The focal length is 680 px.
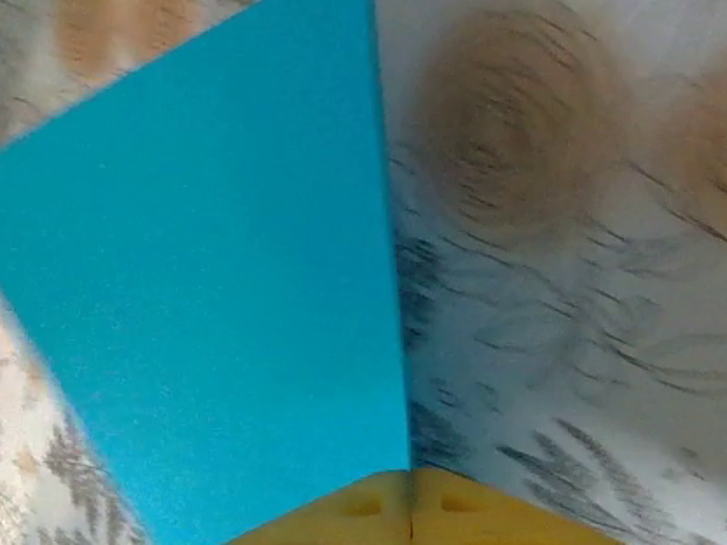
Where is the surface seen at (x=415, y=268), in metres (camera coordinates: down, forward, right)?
(-0.001, 0.129, 0.010)

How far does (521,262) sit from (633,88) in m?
0.033

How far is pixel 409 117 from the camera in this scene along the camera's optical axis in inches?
4.92

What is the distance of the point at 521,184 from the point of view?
0.111 meters

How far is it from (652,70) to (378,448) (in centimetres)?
7.2

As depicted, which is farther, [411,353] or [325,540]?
[411,353]

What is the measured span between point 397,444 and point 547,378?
27 mm

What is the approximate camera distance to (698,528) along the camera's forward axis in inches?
3.92

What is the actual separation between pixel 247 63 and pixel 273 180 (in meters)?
0.018

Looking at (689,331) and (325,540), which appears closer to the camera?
(325,540)

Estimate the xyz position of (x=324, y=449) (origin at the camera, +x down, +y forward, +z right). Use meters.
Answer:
(0.030, 0.118, -0.007)

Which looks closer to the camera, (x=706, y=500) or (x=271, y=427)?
(x=706, y=500)

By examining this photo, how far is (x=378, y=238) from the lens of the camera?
10.1 cm

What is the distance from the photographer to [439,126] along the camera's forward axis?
0.396ft

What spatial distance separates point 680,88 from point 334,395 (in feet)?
0.232

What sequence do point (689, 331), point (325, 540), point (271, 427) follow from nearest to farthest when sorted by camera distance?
point (325, 540) < point (689, 331) < point (271, 427)

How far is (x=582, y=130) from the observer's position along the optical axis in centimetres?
10.3

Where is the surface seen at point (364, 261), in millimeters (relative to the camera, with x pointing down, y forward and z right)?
(-2, 103, 0)

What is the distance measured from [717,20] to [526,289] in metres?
0.049

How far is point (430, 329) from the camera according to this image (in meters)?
0.128

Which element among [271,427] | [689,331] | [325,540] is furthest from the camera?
[271,427]

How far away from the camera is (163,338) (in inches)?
4.74

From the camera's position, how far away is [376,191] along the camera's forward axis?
0.100m
